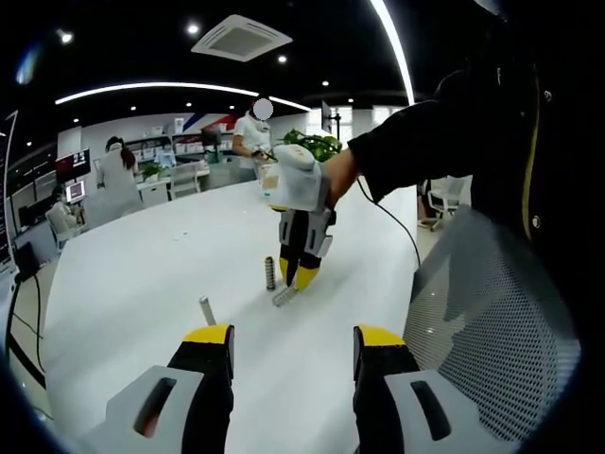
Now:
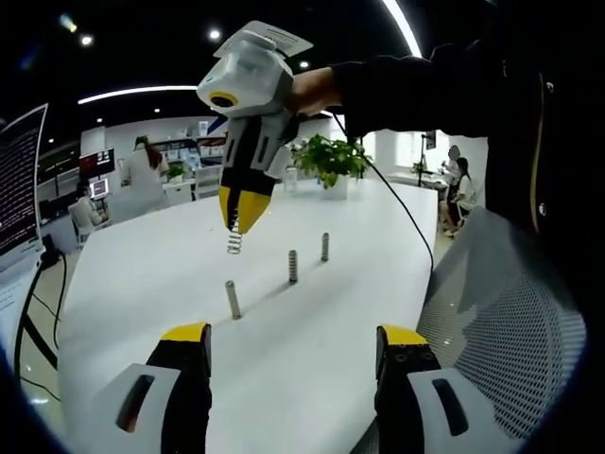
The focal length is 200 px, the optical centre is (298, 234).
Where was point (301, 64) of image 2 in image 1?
[279, 59]
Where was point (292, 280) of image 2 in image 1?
[269, 287]
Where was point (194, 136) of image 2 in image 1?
[169, 134]
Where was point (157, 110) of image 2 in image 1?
[133, 107]
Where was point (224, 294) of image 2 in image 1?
[199, 309]
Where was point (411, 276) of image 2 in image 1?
[393, 277]
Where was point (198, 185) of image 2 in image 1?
[173, 184]
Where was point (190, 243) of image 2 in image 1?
[165, 249]
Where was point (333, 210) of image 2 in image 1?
hidden
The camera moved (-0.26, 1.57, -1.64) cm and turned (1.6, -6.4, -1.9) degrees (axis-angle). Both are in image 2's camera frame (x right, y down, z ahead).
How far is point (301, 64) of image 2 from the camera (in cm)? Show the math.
In image 1: (279, 59)
Lens distortion: too large to triangulate
Estimated depth: about 299.2 cm
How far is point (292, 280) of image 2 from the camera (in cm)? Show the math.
In image 1: (269, 287)
Lens distortion: small
Corrected for the turn = (269, 287) rotated by (-1.6, 6.4, 1.9) degrees = (290, 292)
Parallax in y = 292 - 280 = 12 px
Pixels from centre = 292 - 234 = 58 px
Depth = (focal length * move down - pixels from centre * move ahead) / parallax = (200 * 1.57 - 58 * (-1.64)) / 12 = (314 - (-95.12)) / 12 = 409.12 / 12 = 34.1 cm
